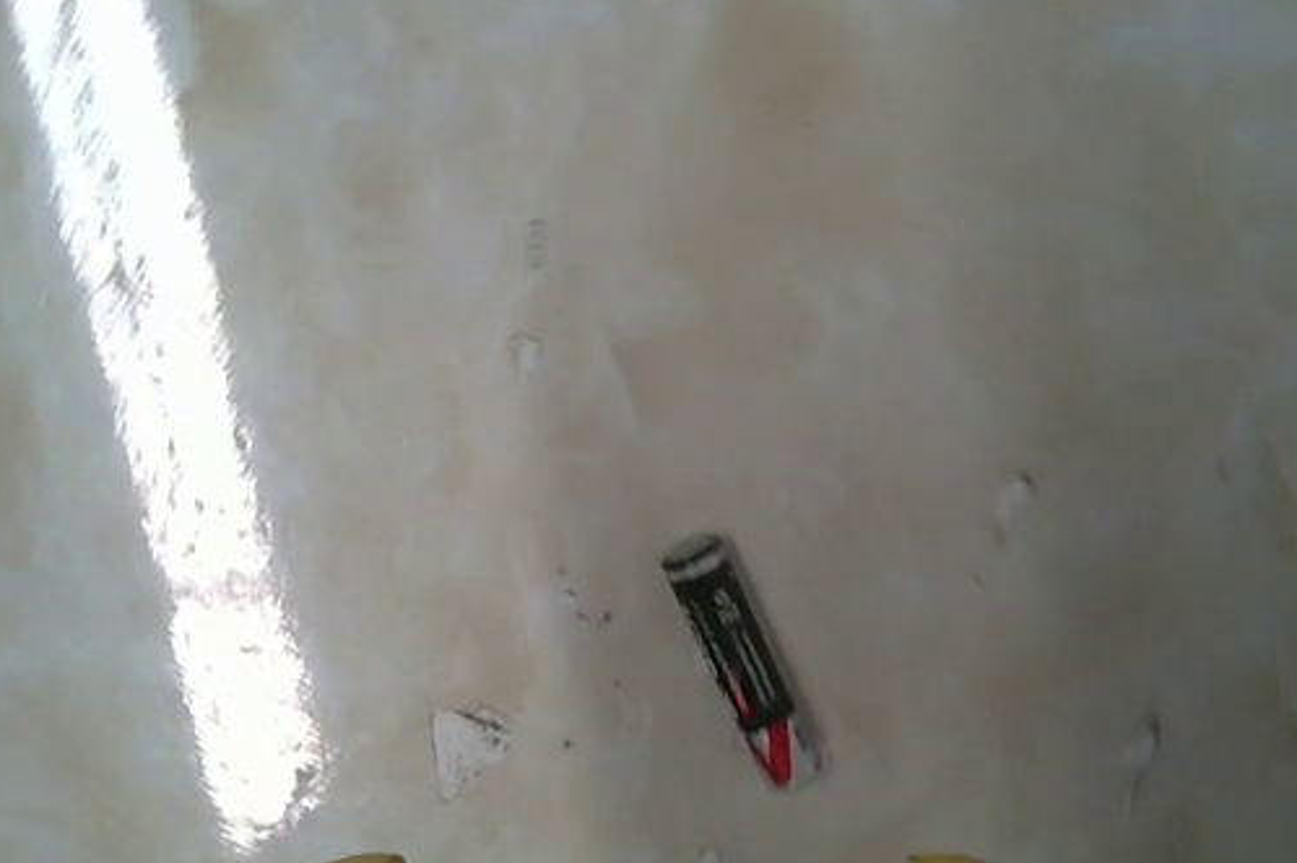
camera-to-dark battery at 700,567 distance ... 6 in
object length the dark battery at 700,567 ... 2 in
